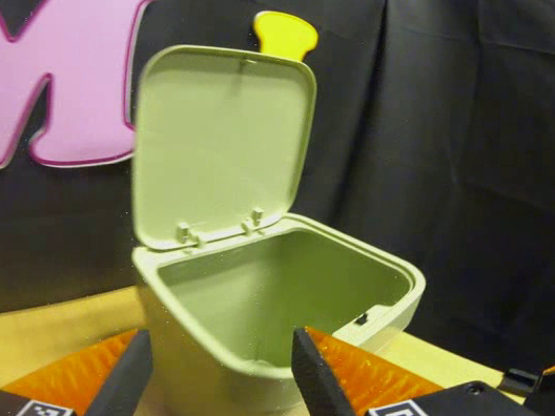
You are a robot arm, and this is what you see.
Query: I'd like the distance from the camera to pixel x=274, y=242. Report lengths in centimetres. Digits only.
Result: 36.1
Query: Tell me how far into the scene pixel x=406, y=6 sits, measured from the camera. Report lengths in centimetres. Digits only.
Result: 69.0
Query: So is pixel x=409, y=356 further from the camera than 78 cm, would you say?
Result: No.
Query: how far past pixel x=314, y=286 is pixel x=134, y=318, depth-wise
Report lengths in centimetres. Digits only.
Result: 16.2
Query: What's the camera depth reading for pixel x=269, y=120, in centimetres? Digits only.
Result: 32.5
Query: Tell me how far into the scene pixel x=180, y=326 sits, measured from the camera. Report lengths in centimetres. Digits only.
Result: 19.9
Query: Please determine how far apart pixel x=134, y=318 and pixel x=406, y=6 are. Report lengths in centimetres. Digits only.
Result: 102.4
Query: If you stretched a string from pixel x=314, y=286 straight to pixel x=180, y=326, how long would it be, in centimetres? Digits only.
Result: 19.1
